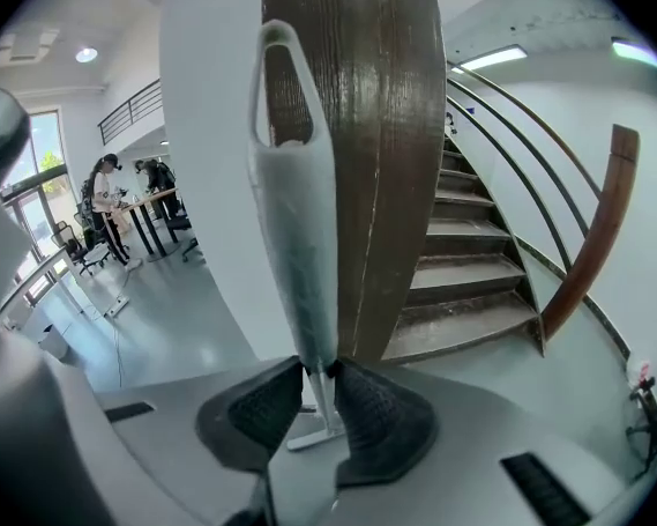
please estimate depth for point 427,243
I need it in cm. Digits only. 91.1
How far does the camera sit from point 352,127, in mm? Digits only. 106
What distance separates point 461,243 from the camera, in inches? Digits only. 36.0
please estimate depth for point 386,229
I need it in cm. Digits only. 15.6
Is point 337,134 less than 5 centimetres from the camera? No.
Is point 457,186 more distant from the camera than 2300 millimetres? No.
